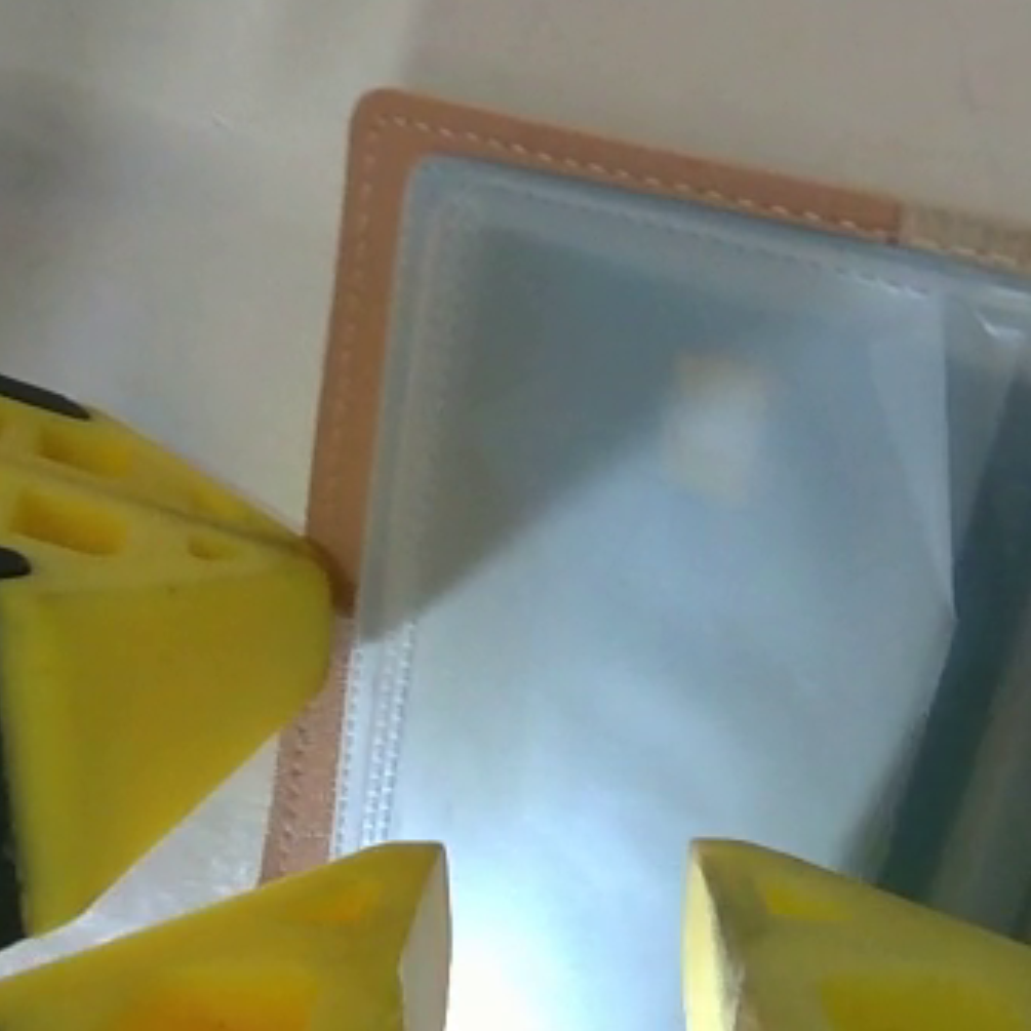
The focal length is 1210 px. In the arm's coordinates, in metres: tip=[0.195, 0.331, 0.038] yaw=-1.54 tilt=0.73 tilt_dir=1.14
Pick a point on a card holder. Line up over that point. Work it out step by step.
Card holder: at (620, 626)
Where the gripper would land: (700, 819)
Offset right in the image ≈ -0.010 m
Offset up in the image ≈ 0.016 m
Image right, in the arm's axes = (cos(yaw), sin(yaw)) = (cos(-1.54), sin(-1.54)) = (0.031, -1.000)
Image up, in the arm's axes = (-sin(yaw), cos(yaw)) = (1.000, 0.031)
Move = offset right × image right + offset up × image up = -0.010 × (0.031, -1.000) + 0.016 × (1.000, 0.031) = (0.016, 0.010) m
Target = tip + move = (0.195, 0.331) + (0.016, 0.010) = (0.211, 0.341) m
Distance to move = √(0.016² + 0.010²) = 0.019 m
Lined up before the move (within 0.02 m)? 0.019 < 0.02, so yes
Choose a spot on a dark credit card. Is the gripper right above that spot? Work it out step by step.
Dark credit card: at (995, 626)
Where the gripper would land: (700, 819)
Offset right in the image ≈ 0.025 m
Offset up in the image ≈ 0.022 m
Image right, in the arm's axes = (cos(yaw), sin(yaw)) = (cos(-1.54), sin(-1.54)) = (0.031, -1.000)
Image up, in the arm's axes = (-sin(yaw), cos(yaw)) = (1.000, 0.031)
Move = offset right × image right + offset up × image up = 0.025 × (0.031, -1.000) + 0.022 × (1.000, 0.031) = (0.023, -0.024) m
Target = tip + move = (0.195, 0.331) + (0.023, -0.024) = (0.218, 0.307) m
Distance to move = √(0.023² + (-0.024)²) = 0.033 m
Lined up (within 0.02 m)? 0.033 ≥ 0.02, so no
